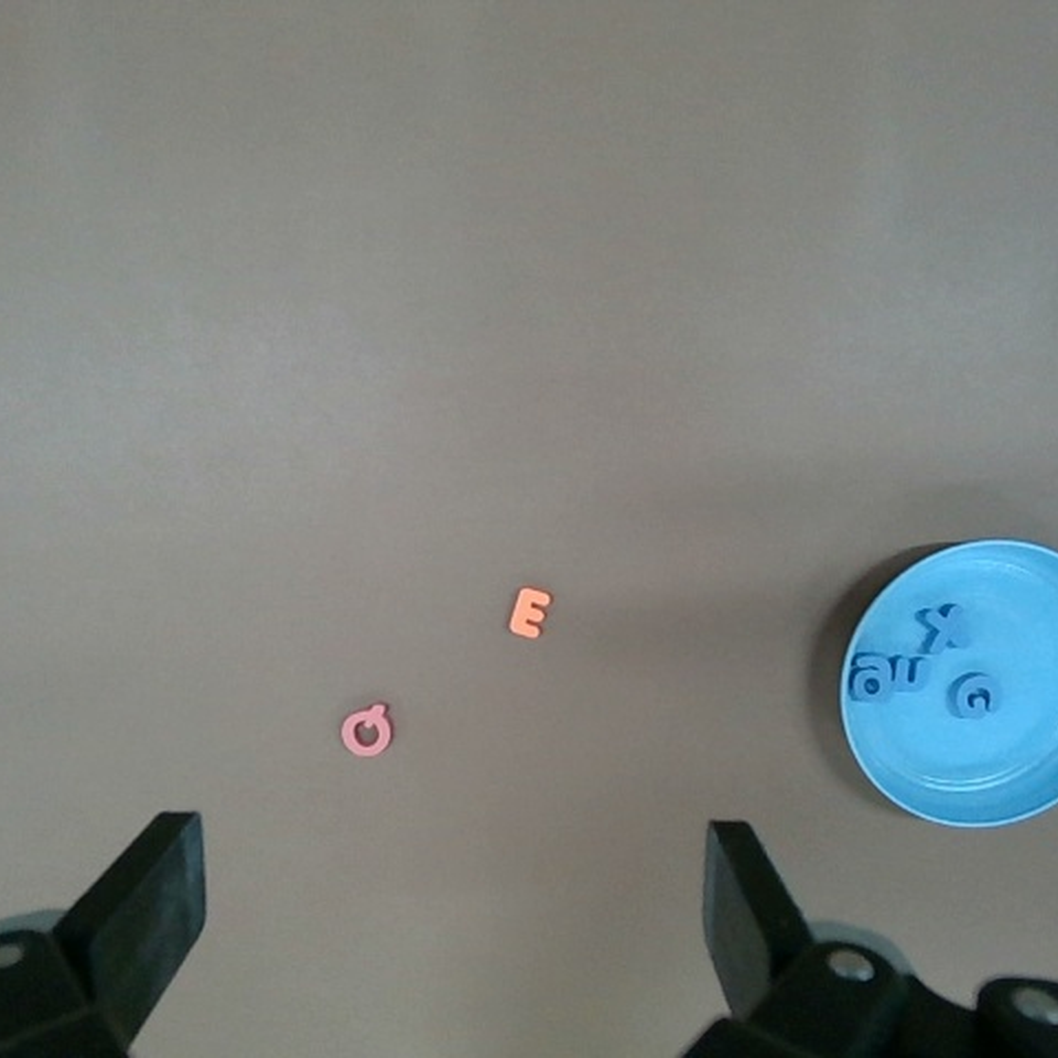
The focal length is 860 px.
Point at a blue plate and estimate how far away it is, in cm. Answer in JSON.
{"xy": [990, 671], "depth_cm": 58.7}
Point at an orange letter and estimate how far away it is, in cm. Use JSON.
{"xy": [530, 611], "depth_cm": 57.6}
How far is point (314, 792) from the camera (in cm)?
59.8
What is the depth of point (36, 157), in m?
0.542
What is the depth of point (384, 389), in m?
0.564
